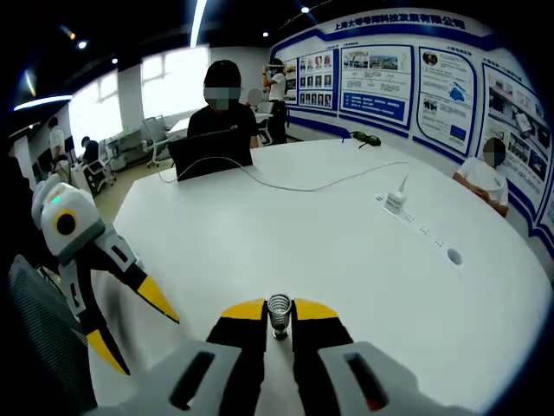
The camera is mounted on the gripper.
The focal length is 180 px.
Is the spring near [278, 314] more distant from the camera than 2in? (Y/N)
Y
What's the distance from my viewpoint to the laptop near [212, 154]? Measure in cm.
45.8cm
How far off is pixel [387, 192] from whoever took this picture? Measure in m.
0.388m
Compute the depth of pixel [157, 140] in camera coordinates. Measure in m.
1.621m
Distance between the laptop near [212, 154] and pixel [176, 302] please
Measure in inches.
15.5in
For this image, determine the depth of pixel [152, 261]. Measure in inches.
8.9in
